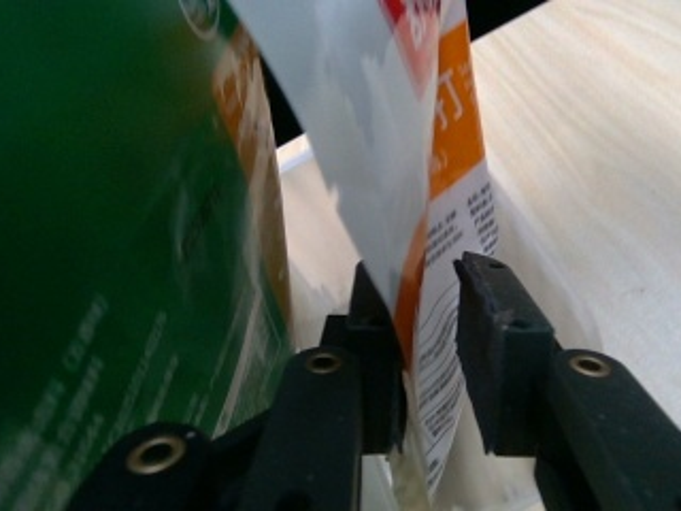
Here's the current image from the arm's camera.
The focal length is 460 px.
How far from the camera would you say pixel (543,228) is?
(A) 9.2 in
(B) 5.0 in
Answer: A
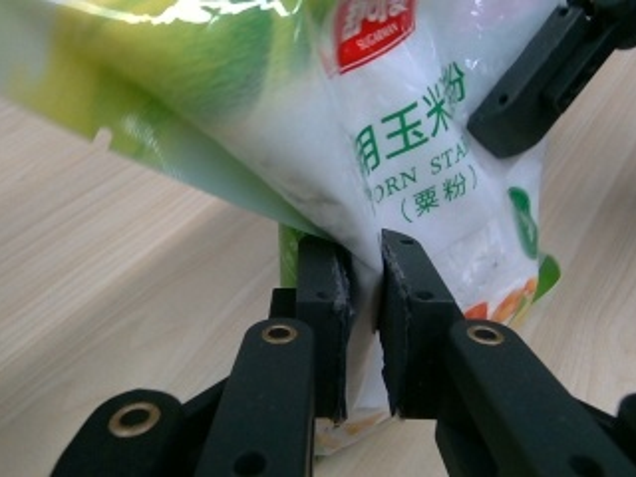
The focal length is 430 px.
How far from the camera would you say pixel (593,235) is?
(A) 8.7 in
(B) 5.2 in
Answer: A
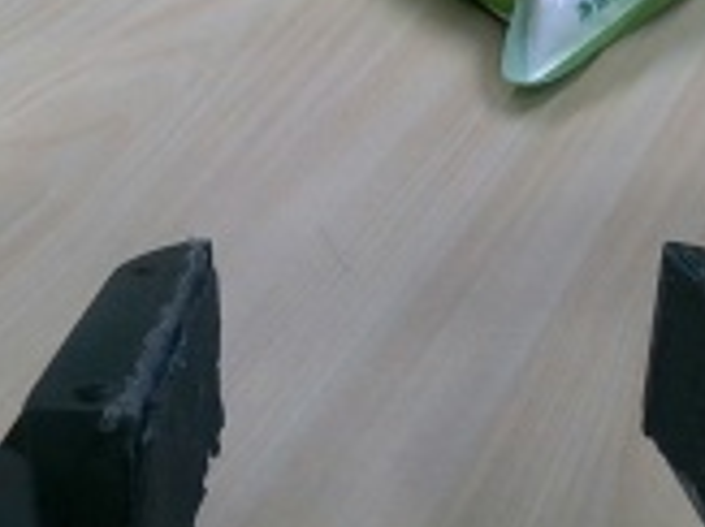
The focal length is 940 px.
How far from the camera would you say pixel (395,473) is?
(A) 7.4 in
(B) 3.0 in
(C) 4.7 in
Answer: A
